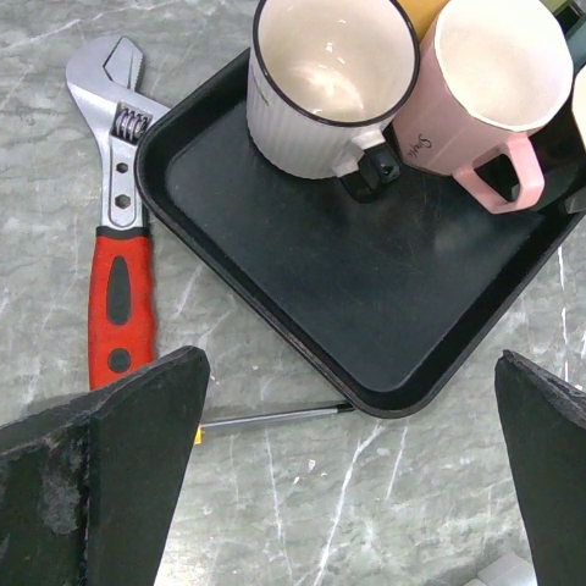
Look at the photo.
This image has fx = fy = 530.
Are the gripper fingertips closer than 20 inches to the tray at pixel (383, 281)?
yes
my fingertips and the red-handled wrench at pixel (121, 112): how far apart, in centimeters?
Roughly 25.7 centimeters.
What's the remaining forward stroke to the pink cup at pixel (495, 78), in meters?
Approximately 0.200 meters.
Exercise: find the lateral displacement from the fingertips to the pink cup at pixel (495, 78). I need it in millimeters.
My estimate is 74 millimeters to the right.
